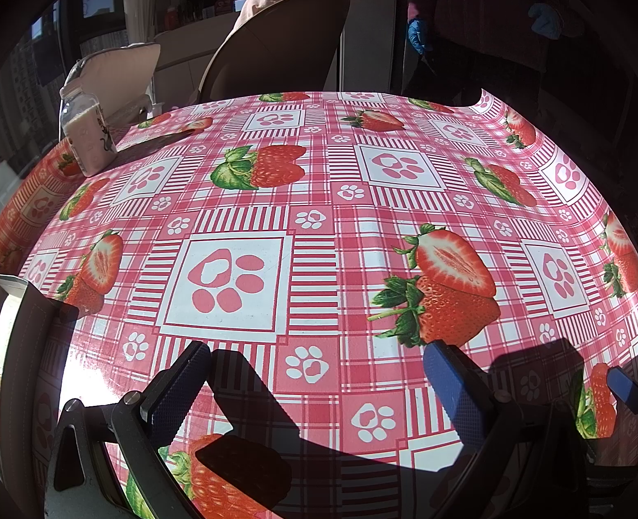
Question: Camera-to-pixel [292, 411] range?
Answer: ~4.1 inches

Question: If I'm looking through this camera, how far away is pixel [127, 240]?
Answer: ~6.6 inches

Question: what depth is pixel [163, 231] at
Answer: ~6.8 inches

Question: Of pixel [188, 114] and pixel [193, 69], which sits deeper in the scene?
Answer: pixel [193, 69]

